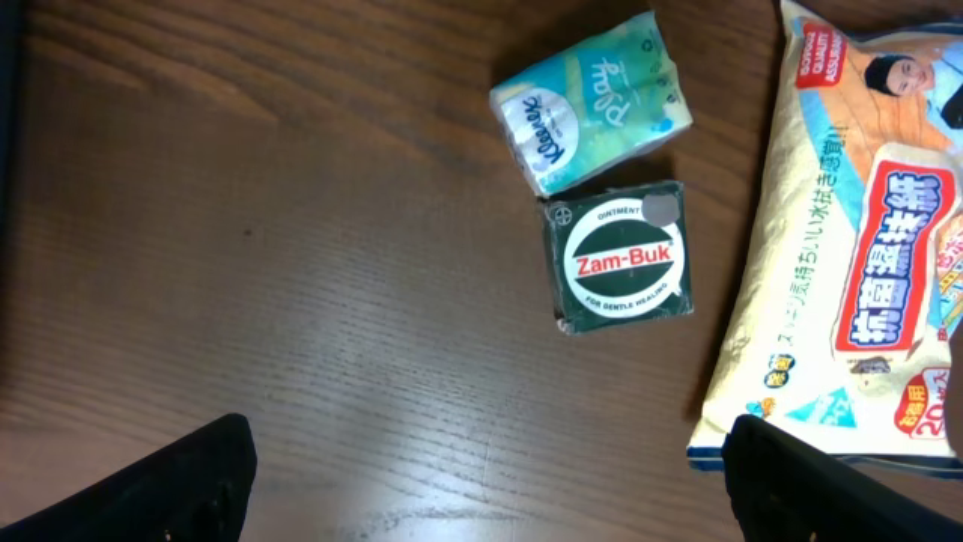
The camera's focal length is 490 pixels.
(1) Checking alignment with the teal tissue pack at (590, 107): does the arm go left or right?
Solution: right
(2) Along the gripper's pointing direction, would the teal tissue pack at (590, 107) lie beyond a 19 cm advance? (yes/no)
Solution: no
